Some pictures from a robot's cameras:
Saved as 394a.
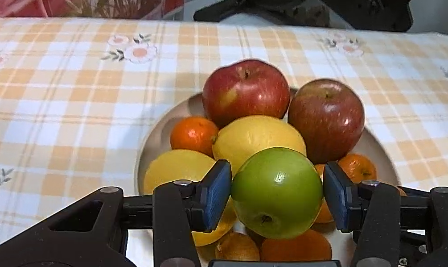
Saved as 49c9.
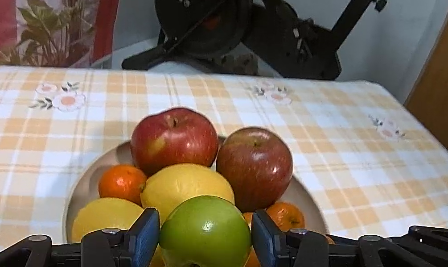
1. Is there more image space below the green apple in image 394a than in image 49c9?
yes
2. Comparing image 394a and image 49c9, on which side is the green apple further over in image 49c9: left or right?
left
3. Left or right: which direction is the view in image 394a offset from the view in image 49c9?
left
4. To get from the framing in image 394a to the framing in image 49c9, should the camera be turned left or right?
right
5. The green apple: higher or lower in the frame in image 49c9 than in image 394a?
lower
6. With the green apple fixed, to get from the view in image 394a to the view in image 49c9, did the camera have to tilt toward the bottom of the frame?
no
